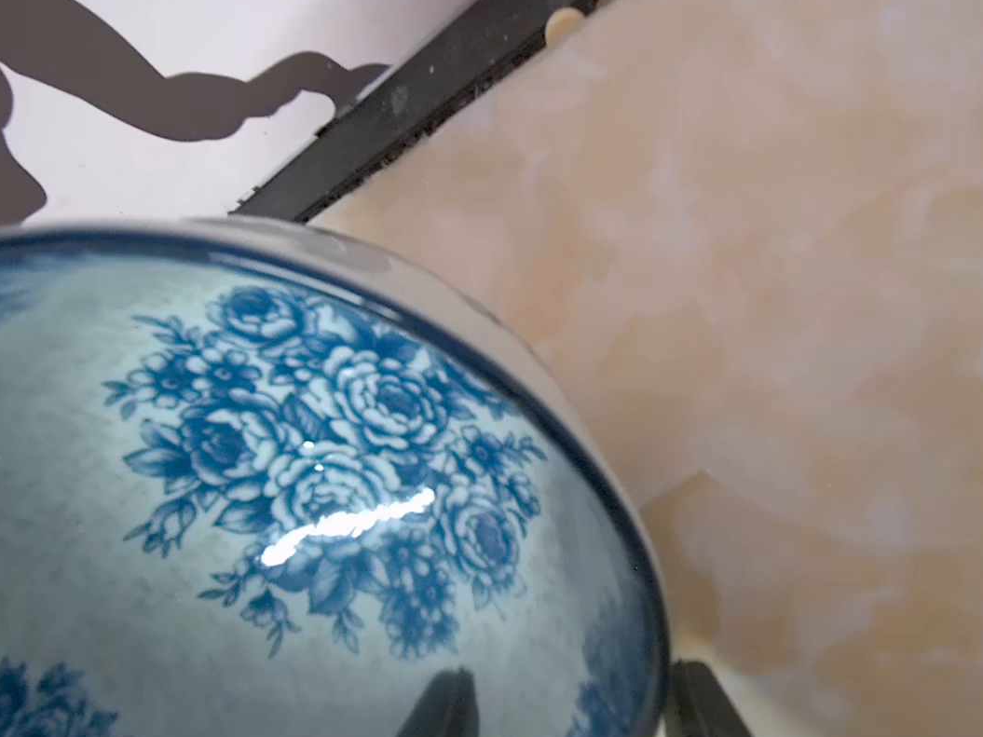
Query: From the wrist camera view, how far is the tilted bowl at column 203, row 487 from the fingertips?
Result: approx. 0.075 meters
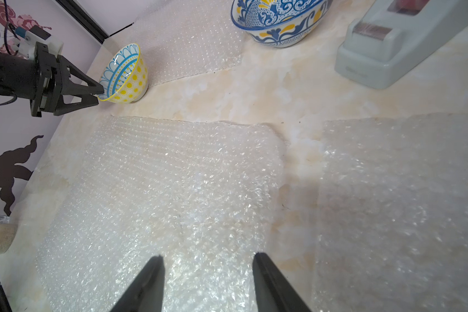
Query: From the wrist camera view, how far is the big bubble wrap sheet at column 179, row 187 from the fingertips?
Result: approx. 0.158 meters
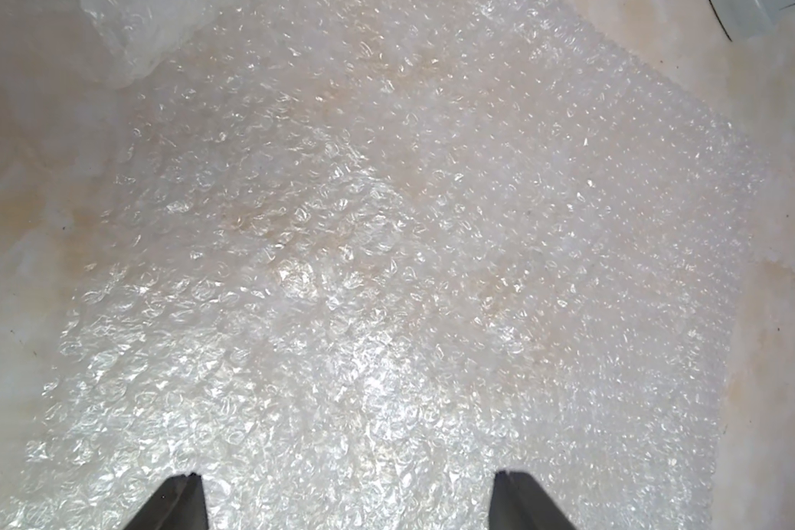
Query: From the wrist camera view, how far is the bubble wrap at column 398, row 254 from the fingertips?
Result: approx. 0.143 meters
